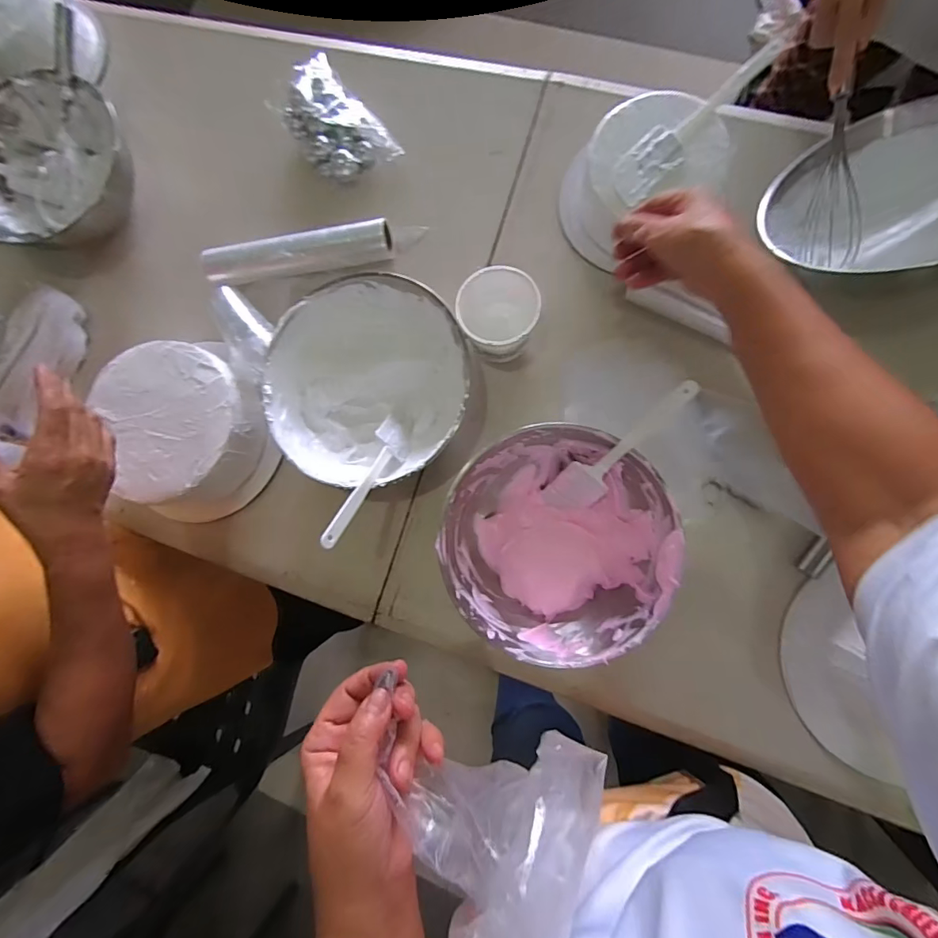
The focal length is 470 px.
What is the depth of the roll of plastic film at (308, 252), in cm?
60.6
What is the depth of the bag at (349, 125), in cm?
62.2
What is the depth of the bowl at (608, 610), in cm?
52.1
